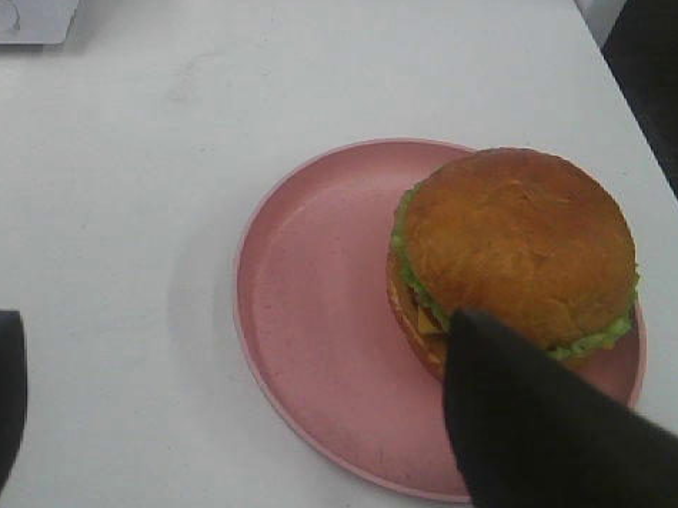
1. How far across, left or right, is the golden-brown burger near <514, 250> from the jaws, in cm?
Best guess: 11.8 centimeters to the right.
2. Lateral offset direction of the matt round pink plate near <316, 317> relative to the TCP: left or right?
Right, no doubt.
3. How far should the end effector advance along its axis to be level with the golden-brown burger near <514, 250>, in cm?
Roughly 16.3 centimeters ahead of the tips.
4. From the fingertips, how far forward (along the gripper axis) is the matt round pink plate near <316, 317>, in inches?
Looks like 8.9 inches.
